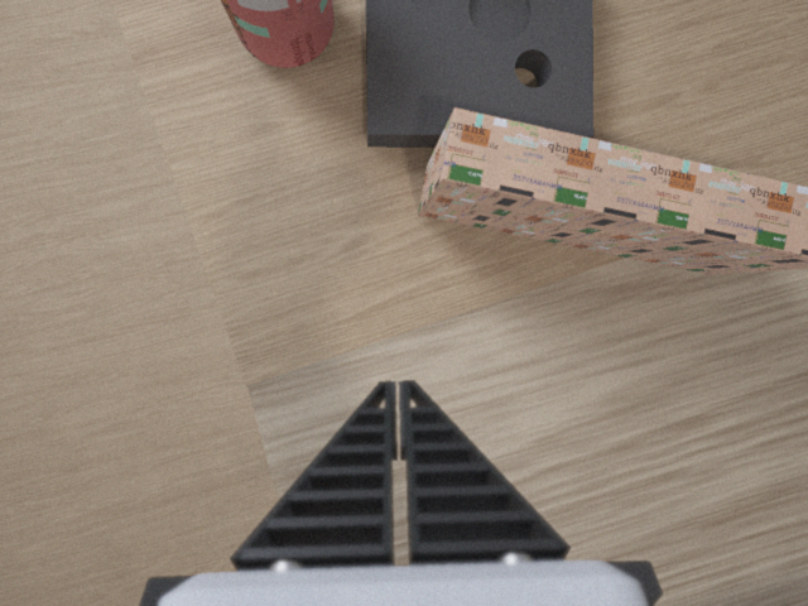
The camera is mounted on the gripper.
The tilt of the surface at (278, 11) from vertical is 0°.
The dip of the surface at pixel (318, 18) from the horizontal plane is 90°.
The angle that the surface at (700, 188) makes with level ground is 0°.
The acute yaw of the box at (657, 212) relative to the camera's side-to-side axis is 11°.
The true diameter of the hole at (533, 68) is 1.1in.
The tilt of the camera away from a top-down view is 5°.
